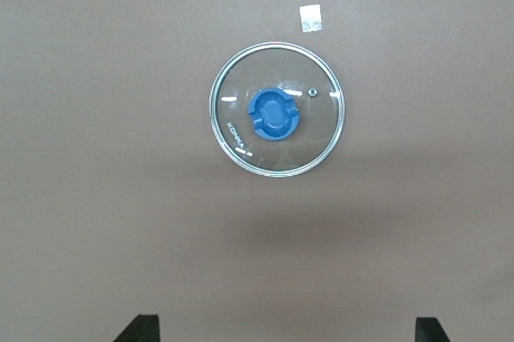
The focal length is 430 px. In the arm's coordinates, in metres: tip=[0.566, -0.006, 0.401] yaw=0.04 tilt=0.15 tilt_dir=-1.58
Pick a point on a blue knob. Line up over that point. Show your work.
Blue knob: at (272, 109)
Spot straight below the gripper: (310, 136)
Error right in the image ≈ -0.042 m
Error up in the image ≈ 0.042 m
Image right, in the arm's axes = (cos(yaw), sin(yaw)) = (cos(0.04), sin(0.04)) = (0.999, 0.040)
Image up, in the arm's axes = (-sin(yaw), cos(yaw)) = (-0.040, 0.999)
Move = error right × image right + error up × image up = -0.042 × (0.999, 0.040) + 0.042 × (-0.040, 0.999) = (-0.044, 0.040) m
New position = tip + move = (0.566, -0.006) + (-0.044, 0.040) = (0.522, 0.034) m
Length of the move = √((-0.044)² + 0.040²) = 0.059 m
Already lined up (within 0.02 m)? 0.059 ≥ 0.02, so no
